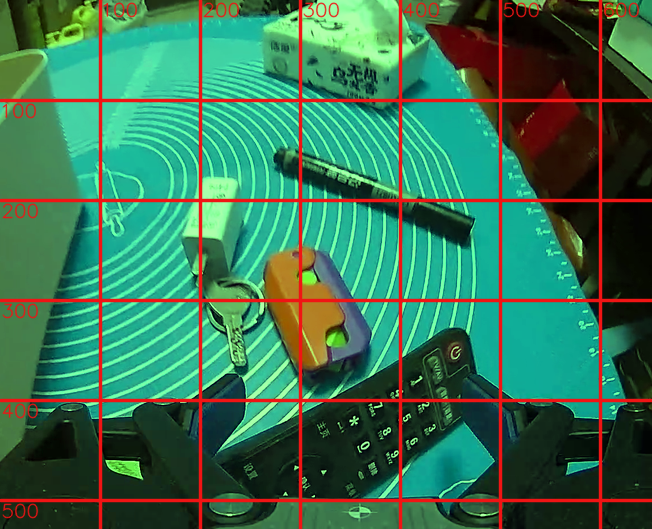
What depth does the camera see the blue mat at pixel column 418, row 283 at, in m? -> Approximately 0.245 meters.
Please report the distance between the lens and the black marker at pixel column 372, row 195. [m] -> Approximately 0.274 meters.
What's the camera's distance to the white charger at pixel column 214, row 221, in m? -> Approximately 0.221 meters.
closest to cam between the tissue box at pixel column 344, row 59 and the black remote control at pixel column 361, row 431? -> The black remote control.
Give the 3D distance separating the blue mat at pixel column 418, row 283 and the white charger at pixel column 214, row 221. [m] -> Approximately 0.121 meters.
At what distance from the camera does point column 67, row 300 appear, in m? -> Approximately 0.225 meters.
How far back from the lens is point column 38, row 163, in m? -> Approximately 0.188 meters.
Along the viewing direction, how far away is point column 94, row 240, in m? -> Approximately 0.254 meters.
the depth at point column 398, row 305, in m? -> Approximately 0.236 meters.
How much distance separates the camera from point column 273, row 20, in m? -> Approximately 0.482 meters.
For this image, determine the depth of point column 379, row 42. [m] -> Approximately 0.329 meters.
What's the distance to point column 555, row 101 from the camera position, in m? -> Approximately 0.687 meters.
